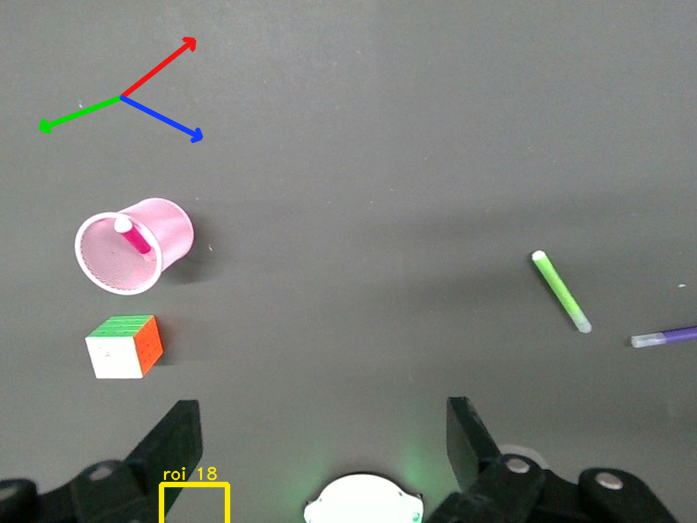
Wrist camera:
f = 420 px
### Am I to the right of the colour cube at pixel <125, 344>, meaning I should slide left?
yes

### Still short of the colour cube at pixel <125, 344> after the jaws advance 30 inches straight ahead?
no

